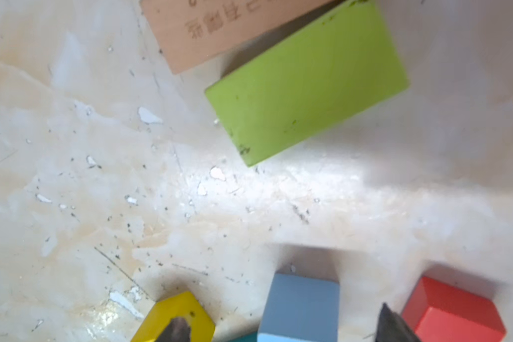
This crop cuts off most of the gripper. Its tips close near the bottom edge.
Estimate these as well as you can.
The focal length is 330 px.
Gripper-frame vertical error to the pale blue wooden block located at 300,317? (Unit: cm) Down: 2.6 cm.
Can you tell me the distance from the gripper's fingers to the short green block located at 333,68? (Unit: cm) Approximately 7.5 cm.
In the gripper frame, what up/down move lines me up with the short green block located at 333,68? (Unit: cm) Up: 6.1 cm.
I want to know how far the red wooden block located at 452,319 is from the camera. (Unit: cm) Approximately 12.5 cm.
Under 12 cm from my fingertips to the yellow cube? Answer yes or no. Yes.
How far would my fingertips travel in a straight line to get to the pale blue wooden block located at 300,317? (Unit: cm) Approximately 3.7 cm.
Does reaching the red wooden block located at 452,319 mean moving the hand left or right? Right.
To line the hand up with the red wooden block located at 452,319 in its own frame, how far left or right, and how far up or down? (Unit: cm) Right: 6.2 cm, down: 2.2 cm.
